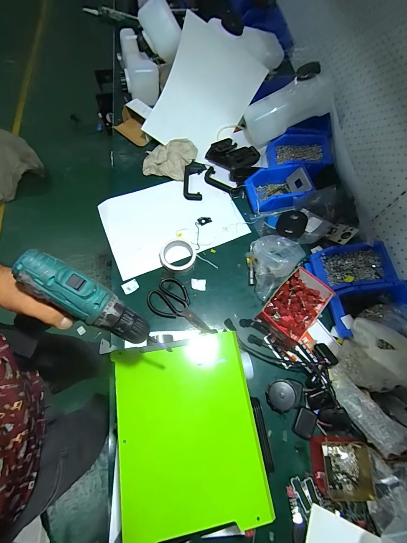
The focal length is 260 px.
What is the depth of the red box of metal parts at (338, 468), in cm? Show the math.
Edge pixels: (342, 436), (342, 502)
Actual size ≈ 13.7 cm
Size in pixels = 502 − 436 = 66 px
Distance from the camera = focal length × actual size / size in pixels = 260 × 13.7 / 66 = 54.0 cm
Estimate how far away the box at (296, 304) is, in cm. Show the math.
Edge pixels: (317, 278), (277, 331)
Actual size ≈ 17.0 cm
Size in pixels = √((317 − 277)² + (331 − 278)²) = 66 px
Distance from the camera = focal length × actual size / size in pixels = 260 × 17.0 / 66 = 67.0 cm
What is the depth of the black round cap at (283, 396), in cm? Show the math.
Edge pixels: (281, 379), (281, 413)
Actual size ≈ 7.9 cm
Size in pixels = 413 − 379 = 34 px
Distance from the camera = focal length × actual size / size in pixels = 260 × 7.9 / 34 = 60.4 cm
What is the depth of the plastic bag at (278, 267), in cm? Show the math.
Edge pixels: (300, 245), (256, 294)
Actual size ≈ 17.4 cm
Size in pixels = √((300 − 256)² + (294 − 245)²) = 66 px
Distance from the camera = focal length × actual size / size in pixels = 260 × 17.4 / 66 = 68.5 cm
